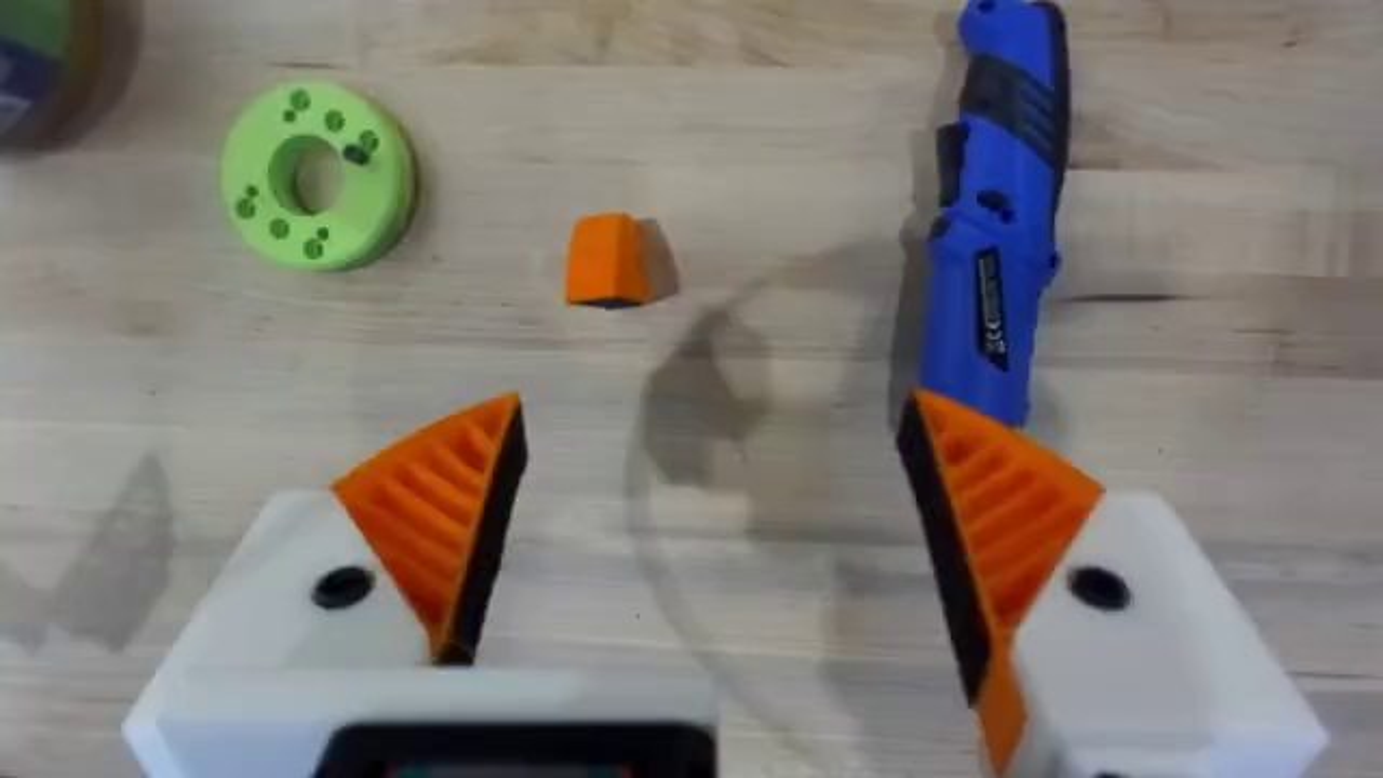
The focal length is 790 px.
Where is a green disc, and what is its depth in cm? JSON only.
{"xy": [310, 115], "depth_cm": 36.5}
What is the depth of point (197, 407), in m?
0.40
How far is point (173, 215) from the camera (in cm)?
39.6
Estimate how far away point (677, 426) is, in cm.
38.2
